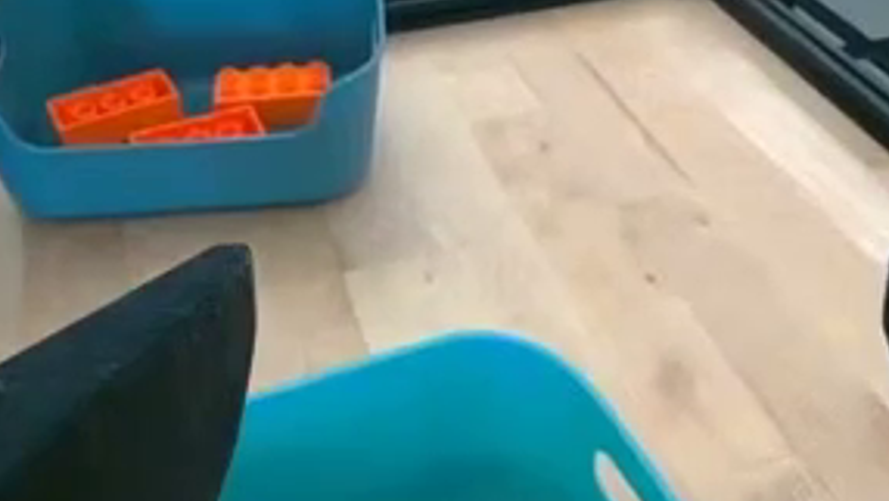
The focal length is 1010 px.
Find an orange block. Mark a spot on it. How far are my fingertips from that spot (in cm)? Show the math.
Where the fingertips would meet: pixel (574, 284), depth ≈ 10.9 cm
Orange block: pixel (135, 104), depth ≈ 52.7 cm
Forward = object depth - fingertip depth = 52.7 - 10.9 = 41.8 cm
Right of the fingertips ≈ -18.9 cm
Down from the fingertips ≈ -2.2 cm
Total distance = √(forward² + right² + down²) = √(41.8² + (-18.9)² + (-2.2)²) = 45.9 cm
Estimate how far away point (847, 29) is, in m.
2.420
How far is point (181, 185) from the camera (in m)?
0.477
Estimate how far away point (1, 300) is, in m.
0.446
